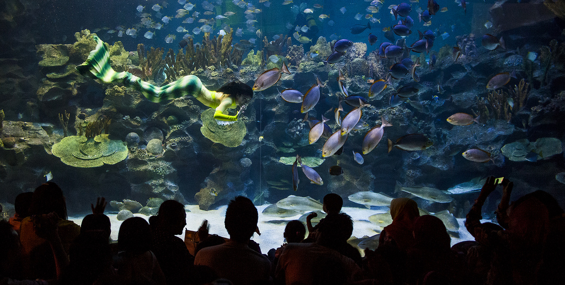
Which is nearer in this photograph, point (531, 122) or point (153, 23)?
point (531, 122)

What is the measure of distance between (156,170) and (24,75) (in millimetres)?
7080

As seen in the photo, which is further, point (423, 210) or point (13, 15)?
point (13, 15)

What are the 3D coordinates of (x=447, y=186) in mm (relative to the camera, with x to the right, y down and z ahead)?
(4630, 1237, 7102)

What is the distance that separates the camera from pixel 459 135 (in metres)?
7.03

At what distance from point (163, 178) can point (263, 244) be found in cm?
360

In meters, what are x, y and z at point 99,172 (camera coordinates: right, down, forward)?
(-4.60, 0.76, 6.36)

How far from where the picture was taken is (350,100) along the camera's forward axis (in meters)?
4.07

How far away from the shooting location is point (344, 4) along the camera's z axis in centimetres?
2792

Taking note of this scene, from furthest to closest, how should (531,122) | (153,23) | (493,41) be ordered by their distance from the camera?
(153,23)
(531,122)
(493,41)

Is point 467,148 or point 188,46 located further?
point 188,46

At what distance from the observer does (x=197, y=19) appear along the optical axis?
88.3 ft

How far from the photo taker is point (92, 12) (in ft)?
42.3

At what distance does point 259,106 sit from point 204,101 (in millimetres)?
4137

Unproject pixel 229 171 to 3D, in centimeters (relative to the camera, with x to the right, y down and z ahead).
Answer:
(-151, 83, 719)

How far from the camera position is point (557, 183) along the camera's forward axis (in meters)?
5.87

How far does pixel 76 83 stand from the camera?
7.23 metres

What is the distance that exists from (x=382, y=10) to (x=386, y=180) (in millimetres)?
31439

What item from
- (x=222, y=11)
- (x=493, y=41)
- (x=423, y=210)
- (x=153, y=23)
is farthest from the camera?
(x=222, y=11)

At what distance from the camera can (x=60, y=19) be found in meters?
11.4

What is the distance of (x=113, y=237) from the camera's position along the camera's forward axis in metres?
4.68

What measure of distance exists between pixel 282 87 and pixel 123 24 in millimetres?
12333

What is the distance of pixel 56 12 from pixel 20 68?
3628 mm
